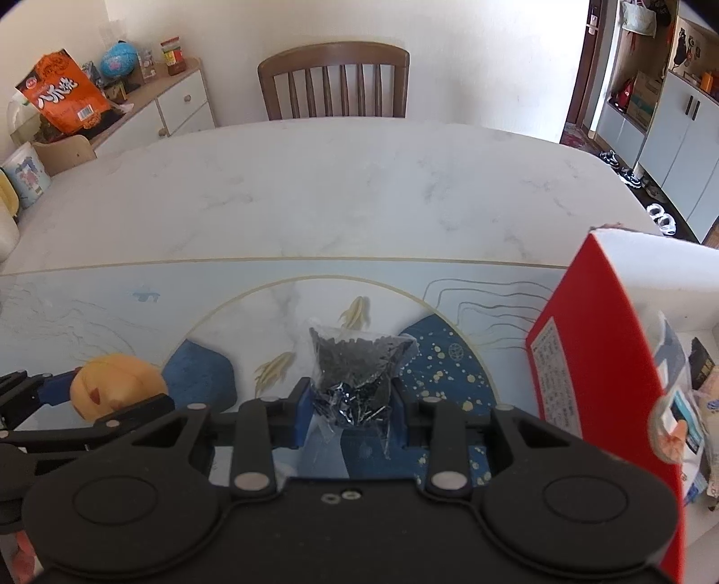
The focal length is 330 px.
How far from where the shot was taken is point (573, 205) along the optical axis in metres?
0.322

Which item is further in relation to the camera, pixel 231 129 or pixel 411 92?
pixel 411 92

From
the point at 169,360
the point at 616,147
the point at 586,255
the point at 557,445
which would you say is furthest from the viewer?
the point at 616,147

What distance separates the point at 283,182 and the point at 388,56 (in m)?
0.759

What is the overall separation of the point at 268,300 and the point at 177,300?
0.087 m

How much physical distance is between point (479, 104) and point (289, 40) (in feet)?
2.193

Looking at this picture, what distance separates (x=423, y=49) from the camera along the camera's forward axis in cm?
80.4

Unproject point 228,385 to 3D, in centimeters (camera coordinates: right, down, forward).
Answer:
(-8.6, 5.3, 21.8)

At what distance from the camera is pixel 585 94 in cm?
189.8

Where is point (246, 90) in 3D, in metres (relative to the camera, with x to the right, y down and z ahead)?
(-0.367, -0.757, 0.940)

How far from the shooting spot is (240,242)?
11.83 inches

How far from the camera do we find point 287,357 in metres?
0.229

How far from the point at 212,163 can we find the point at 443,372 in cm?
39.3

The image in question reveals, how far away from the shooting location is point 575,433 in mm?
147

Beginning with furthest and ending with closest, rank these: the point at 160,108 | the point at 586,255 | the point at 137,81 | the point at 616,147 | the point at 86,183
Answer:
the point at 616,147 > the point at 137,81 > the point at 160,108 > the point at 86,183 > the point at 586,255

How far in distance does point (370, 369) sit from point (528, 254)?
0.217 meters

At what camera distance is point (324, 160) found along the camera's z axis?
377mm

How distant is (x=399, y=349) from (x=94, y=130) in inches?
32.07

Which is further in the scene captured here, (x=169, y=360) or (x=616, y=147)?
(x=616, y=147)

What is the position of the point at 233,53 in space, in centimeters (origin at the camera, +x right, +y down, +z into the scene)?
(-39.4, -84.8, 82.1)

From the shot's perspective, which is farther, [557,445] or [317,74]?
[317,74]

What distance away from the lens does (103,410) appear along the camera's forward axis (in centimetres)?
13.9

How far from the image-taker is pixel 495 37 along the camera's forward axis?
0.721m
